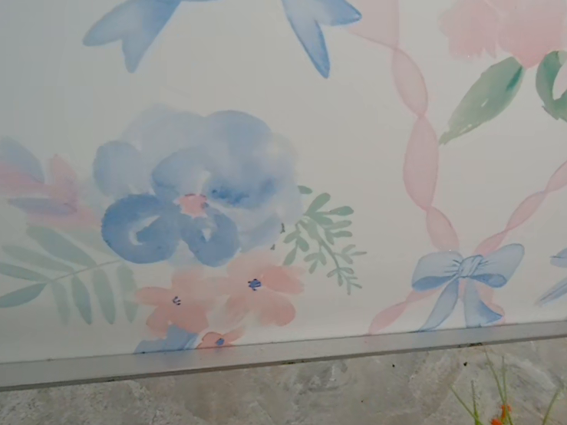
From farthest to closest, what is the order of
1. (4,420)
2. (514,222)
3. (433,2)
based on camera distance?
(514,222)
(4,420)
(433,2)

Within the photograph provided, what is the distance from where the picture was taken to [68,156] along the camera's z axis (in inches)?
14.80

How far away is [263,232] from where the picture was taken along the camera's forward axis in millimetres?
446

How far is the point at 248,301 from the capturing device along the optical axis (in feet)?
1.589

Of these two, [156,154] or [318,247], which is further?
[318,247]

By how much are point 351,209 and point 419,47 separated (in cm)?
14.1

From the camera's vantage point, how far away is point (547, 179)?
49.0cm

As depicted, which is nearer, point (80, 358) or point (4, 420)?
point (4, 420)

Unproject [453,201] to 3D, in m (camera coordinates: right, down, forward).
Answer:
(0.166, -0.009, 0.478)

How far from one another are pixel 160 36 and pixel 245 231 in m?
0.158

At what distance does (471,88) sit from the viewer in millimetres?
414

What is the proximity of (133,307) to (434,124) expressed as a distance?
290 mm

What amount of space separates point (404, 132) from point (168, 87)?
0.608 ft

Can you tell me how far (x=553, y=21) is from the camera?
396 mm

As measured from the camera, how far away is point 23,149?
36.8 cm

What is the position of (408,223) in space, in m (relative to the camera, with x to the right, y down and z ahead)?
(0.122, 0.011, 0.479)

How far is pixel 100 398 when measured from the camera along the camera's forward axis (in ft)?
1.397

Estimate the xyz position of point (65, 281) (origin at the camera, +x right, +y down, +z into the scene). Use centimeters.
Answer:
(-16.0, 5.0, 42.8)

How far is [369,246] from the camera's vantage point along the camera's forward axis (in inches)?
19.03

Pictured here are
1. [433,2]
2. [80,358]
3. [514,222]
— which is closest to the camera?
[433,2]

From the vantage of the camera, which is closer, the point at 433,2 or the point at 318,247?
the point at 433,2

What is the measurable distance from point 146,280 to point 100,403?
93 millimetres

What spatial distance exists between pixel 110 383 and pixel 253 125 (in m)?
0.224
